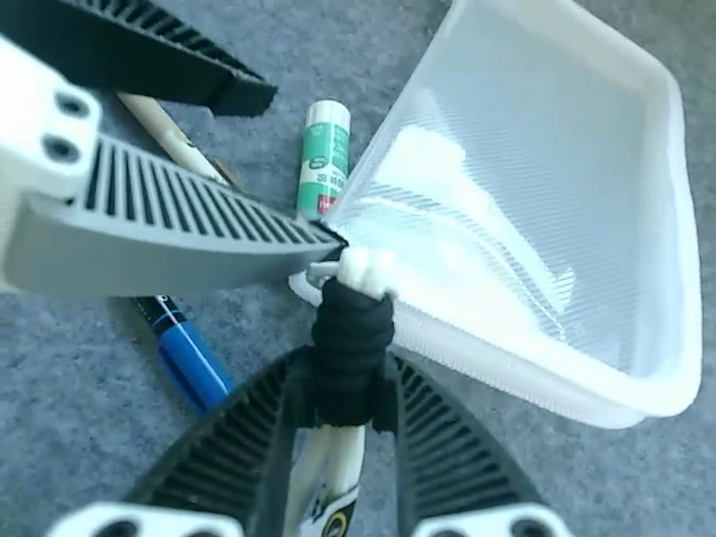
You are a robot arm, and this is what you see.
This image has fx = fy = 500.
Quick one: the small white bead or the blue marker, which is farther out from the camera?
1: the blue marker
2: the small white bead

1

How wide do my fingers need to spread to hold the small white bead?

12 millimeters

